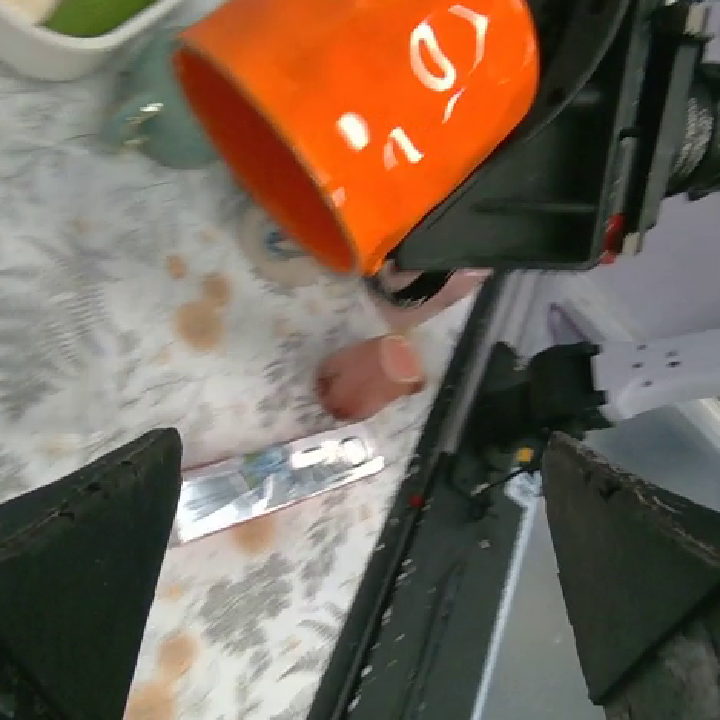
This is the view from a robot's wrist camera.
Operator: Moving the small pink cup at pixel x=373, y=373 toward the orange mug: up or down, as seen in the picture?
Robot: Up
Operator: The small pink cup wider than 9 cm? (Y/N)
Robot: N
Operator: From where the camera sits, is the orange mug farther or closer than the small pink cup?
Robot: Closer
